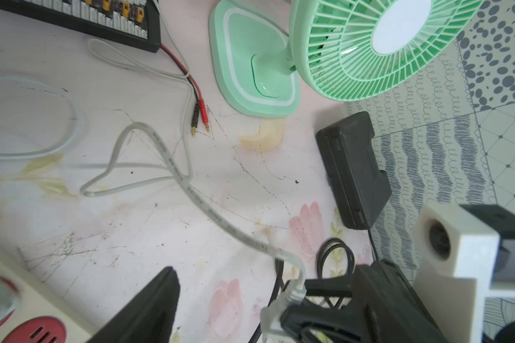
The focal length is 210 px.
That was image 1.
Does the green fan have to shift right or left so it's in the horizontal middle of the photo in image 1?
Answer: left
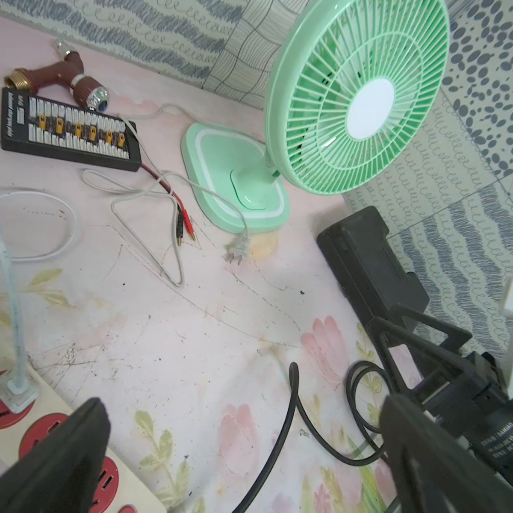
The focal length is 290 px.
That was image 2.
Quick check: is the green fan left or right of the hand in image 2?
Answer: right
